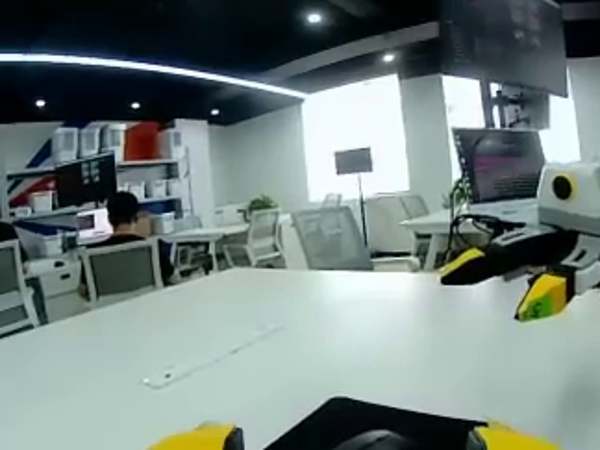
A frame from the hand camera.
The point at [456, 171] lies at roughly 4799 mm from the camera.
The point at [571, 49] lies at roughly 3428 mm from the camera.
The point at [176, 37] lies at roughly 3741 mm from the camera.
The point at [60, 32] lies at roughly 2887 mm from the camera.
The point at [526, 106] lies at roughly 1660 mm from the camera.
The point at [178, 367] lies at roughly 559 mm from the camera.
